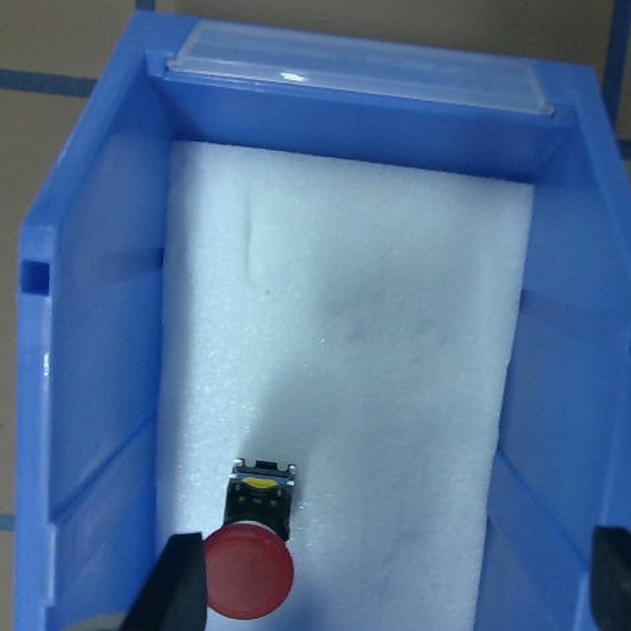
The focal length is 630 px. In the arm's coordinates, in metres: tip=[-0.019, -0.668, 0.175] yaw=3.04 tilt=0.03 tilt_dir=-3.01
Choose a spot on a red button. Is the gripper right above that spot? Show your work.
Red button: at (248, 573)
Spot straight below the gripper: (362, 404)
Error right in the picture ~ -0.049 m
Error up in the picture ~ -0.046 m
Picture right, in the arm's axes = (cos(yaw), sin(yaw)) = (cos(3.04), sin(3.04)) = (-0.995, 0.101)
Picture up, in the arm's axes = (-sin(yaw), cos(yaw)) = (-0.101, -0.995)
Move = error right * picture right + error up * picture up = -0.049 * (-0.995, 0.101) + (-0.046) * (-0.101, -0.995) = (0.053, 0.041) m
Target = tip + move = (-0.019, -0.668) + (0.053, 0.041) = (0.034, -0.627) m
Length of the move = sqrt(0.053**2 + 0.041**2) = 0.067 m
Lined up (within 0.02 m)? 0.067 >= 0.02, so no
